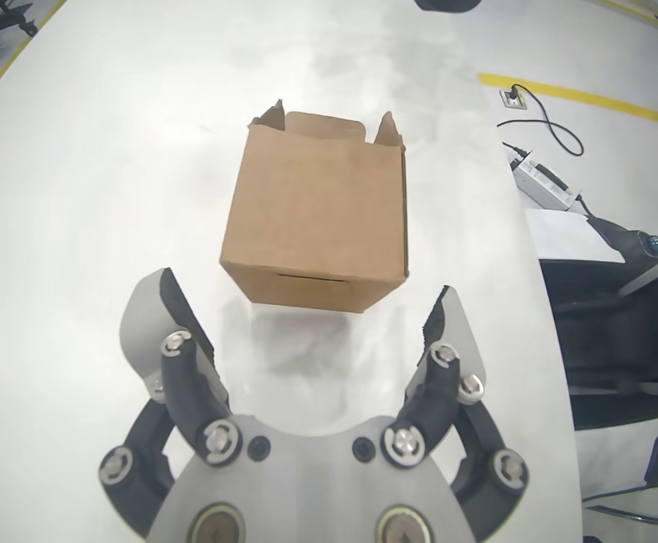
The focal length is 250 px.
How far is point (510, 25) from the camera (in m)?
1.348
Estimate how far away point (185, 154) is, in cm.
21.7
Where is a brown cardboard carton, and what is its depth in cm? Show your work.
Location: (316, 229)
Edges: (233, 197), (405, 216)
Size in the image = sqrt((405 - 233)^2 + (216 - 197)^2) = 173 px
Physical size ≈ 8.0 cm
Distance from the camera = focal length * physical size / size in the image = 250 * 8.0 / 173 = 11.6 cm
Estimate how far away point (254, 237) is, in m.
0.105
